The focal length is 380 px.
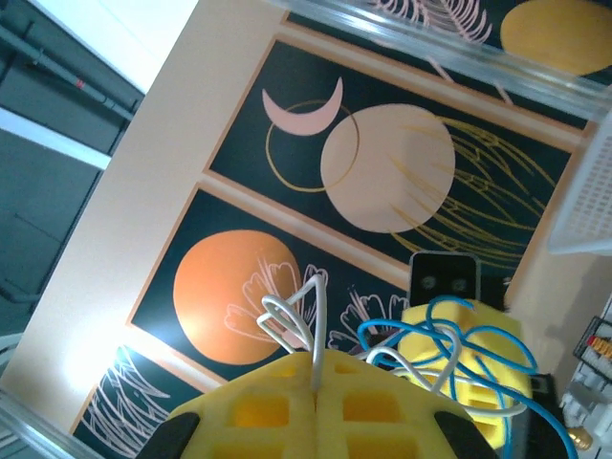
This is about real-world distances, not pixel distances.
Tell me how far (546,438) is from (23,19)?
2.924 metres

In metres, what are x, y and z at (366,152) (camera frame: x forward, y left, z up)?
(0.730, -0.118, 0.156)

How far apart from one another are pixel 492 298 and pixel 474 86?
1.987 ft

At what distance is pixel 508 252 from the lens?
666 mm

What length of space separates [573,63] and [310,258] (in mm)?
557

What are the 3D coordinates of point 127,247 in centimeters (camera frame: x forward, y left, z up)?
(77.9, 36.9, -2.8)

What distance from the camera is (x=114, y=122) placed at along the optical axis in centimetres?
323.4

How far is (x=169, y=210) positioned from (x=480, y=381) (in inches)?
28.70

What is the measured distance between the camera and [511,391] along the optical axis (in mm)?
137

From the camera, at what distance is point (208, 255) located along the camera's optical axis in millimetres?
754

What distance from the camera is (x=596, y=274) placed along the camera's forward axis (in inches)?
25.03

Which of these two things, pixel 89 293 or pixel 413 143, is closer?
pixel 413 143

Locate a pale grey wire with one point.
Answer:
[315,329]

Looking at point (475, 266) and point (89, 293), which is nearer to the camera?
point (475, 266)

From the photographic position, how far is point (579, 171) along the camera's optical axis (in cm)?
59.6

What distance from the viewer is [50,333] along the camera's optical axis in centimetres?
78.6

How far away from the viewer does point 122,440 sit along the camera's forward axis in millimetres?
740

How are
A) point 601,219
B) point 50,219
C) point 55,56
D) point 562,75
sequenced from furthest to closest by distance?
point 50,219 → point 55,56 → point 562,75 → point 601,219
